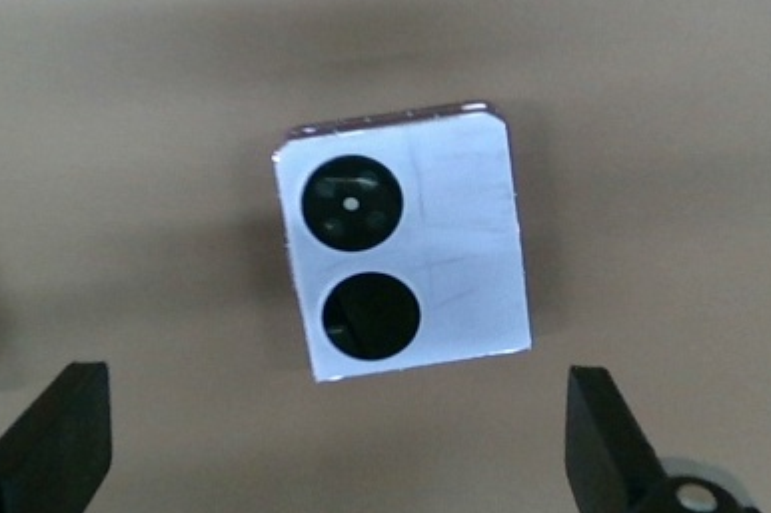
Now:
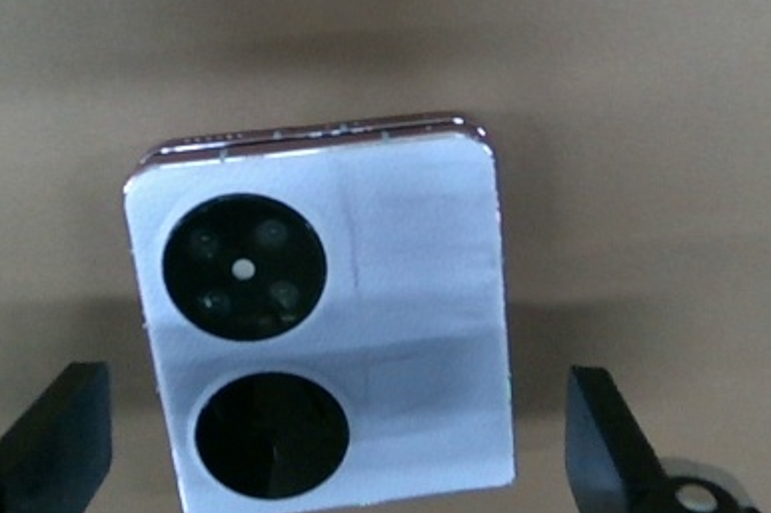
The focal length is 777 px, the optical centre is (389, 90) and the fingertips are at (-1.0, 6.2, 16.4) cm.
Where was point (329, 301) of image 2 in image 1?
[404, 224]
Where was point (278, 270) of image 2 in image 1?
[372, 204]
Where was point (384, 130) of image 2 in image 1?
[436, 113]
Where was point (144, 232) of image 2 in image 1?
[288, 182]
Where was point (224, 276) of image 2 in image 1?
[339, 209]
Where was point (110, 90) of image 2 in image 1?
[258, 94]
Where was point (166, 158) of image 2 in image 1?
[299, 136]
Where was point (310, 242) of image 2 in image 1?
[392, 185]
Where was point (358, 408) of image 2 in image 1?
[425, 296]
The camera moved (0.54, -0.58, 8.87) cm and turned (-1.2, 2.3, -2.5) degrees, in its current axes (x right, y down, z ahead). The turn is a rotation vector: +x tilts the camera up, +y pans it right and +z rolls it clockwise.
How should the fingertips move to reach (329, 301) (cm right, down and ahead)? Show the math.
In image 1: (404, 224)
Lens distortion: small
Corrected for the turn = (404, 224) rotated by (1.2, -2.3, 2.5) degrees = (367, 207)
Shift in y = 207 - 301 = -94 px
Pixels from centre = 207 - 90 = 117 px
Depth = (focal length * move down - pixels from centre * move ahead) / shift = (777 * (-0.58) - 117 * 8.87) / (-94) = (-450.66 - 1037.79) / (-94) = -1488.45 / (-94) = 15.8 cm
Right of the camera = (x - centre x) * depth / focal length = (329 - 389) * 15.8 / 777 = -1.2 cm
Down from the camera = (y - centre y) * depth / focal length = (301 - 90) * 15.8 / 777 = 4.3 cm
From the fingertips = (right, down, depth) - fingertips = (-1.2, 4.3, 15.8) - (-1.0, 6.2, 16.4) = (-0.2, -1.9, -0.6) cm
Would closing now pinch that exact spot? no
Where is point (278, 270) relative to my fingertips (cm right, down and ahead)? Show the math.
In image 1: (372, 204)
Lens distortion: small
Corrected for the turn = (372, 204) rotated by (1.2, -2.3, 2.5) degrees = (336, 186)
Shift in y = 186 - 270 = -84 px
Pixels from centre = 186 - 90 = 96 px
Depth = (focal length * move down - pixels from centre * move ahead) / shift = (777 * (-0.58) - 96 * 8.87) / (-84) = (-450.66 - 851.52) / (-84) = -1302.18 / (-84) = 15.5 cm
Right of the camera = (x - centre x) * depth / focal length = (278 - 389) * 15.5 / 777 = -2.2 cm
Down from the camera = (y - centre y) * depth / focal length = (270 - 90) * 15.5 / 777 = 3.6 cm
From the fingertips = (right, down, depth) - fingertips = (-2.2, 3.6, 15.5) - (-1.0, 6.2, 16.4) = (-1.2, -2.6, -0.9) cm
Would closing now pinch that exact spot? no
